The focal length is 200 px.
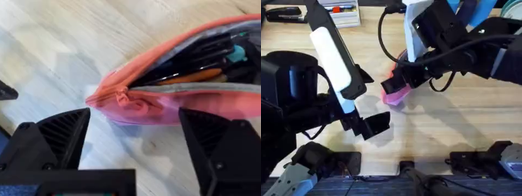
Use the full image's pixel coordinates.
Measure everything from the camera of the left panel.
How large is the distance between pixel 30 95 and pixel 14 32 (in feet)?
0.353

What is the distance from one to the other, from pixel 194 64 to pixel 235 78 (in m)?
0.050

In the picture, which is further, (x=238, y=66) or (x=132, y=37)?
(x=132, y=37)

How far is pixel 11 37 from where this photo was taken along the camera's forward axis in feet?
1.090

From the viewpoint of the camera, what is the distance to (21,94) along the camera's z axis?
0.344 meters

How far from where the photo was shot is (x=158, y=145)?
29.6 centimetres

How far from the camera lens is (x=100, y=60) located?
0.299 meters

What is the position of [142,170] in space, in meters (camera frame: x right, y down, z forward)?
(0.019, 0.111, 0.309)

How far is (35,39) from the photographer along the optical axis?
1.054 ft

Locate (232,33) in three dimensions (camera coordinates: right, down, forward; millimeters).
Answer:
(106, -68, 206)

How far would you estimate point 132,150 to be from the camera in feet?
1.012

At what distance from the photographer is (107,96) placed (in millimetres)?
204

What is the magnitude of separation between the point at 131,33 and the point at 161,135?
0.153 metres

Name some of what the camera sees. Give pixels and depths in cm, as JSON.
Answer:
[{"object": "pink bag", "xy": [194, 104], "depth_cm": 21.1}, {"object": "orange pen", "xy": [194, 76], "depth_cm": 22.3}]

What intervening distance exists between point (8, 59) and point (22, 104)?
0.081m

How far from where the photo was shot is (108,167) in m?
0.324
